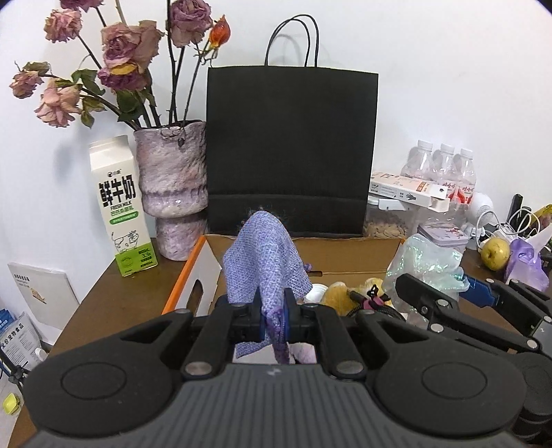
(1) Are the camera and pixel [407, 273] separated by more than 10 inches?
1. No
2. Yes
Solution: 1
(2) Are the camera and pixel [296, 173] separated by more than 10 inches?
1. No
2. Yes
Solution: 2
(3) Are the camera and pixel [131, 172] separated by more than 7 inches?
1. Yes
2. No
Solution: 1
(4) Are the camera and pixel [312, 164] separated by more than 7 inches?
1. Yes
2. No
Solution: 1
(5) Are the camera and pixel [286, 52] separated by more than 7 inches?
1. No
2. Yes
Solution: 2
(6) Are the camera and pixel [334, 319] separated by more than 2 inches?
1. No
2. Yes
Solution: 2
